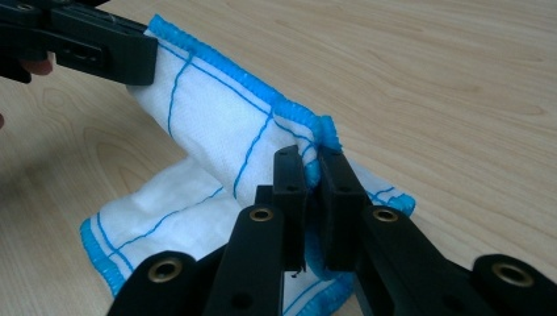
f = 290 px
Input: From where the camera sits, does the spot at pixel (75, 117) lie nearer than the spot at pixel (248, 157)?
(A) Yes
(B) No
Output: B
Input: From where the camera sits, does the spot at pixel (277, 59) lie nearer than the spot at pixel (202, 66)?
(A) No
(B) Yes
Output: A
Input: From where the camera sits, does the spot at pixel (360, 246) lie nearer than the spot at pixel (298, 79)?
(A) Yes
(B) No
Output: A
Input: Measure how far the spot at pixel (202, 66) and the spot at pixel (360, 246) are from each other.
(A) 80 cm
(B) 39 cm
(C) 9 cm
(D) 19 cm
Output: C
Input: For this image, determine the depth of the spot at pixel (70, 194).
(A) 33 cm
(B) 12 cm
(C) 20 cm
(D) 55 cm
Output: C
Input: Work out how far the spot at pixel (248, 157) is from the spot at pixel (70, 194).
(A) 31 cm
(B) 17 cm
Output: B
